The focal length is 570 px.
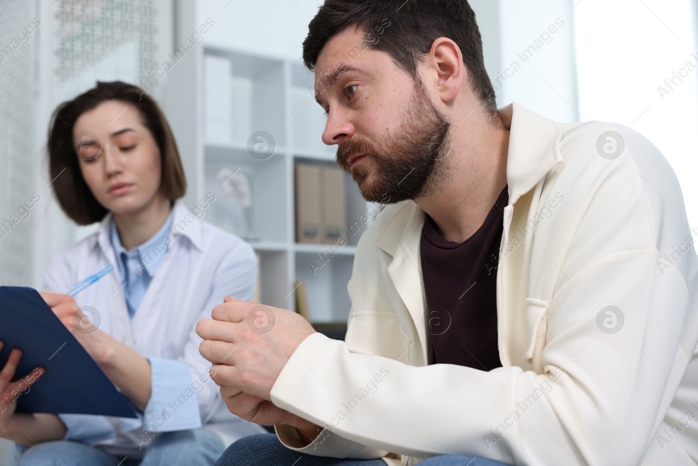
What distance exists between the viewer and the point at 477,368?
901mm

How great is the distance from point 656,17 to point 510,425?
6.88 ft

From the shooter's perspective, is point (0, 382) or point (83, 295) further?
point (83, 295)

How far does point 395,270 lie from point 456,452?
0.43 meters

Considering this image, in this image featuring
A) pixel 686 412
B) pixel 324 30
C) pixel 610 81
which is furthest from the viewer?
pixel 610 81

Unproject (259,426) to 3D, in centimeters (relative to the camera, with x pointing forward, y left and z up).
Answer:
(148, 23, -50)

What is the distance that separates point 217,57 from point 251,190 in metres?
0.65

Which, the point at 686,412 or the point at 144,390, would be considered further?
the point at 144,390

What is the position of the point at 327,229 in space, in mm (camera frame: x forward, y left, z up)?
(2768, 103, 19)

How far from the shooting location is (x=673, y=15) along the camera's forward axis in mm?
2127

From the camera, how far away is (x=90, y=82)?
2.60m

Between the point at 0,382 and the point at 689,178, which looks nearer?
the point at 0,382

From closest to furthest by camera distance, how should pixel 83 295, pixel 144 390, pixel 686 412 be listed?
1. pixel 686 412
2. pixel 144 390
3. pixel 83 295

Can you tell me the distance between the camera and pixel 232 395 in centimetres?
78

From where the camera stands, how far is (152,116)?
1.64m

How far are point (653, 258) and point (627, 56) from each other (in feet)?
6.24

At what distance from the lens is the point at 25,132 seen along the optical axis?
230cm

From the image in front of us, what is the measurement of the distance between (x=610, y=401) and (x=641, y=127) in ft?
5.96

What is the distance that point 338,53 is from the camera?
974 mm

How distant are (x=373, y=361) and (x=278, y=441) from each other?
0.30 m

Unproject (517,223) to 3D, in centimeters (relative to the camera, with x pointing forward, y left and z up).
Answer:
(84, -25, 1)

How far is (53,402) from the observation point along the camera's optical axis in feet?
3.65

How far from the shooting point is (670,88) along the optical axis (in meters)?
2.02
